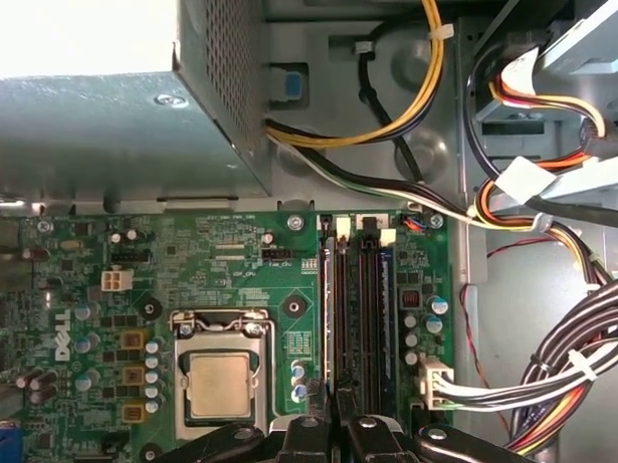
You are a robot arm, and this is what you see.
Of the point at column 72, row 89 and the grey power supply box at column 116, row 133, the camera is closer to the point at column 72, row 89.
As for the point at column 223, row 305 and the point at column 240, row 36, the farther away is the point at column 223, row 305.
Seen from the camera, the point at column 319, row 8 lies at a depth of 0.216 meters.
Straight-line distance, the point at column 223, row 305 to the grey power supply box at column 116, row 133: 0.123 meters.
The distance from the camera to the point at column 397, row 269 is 0.207 meters.
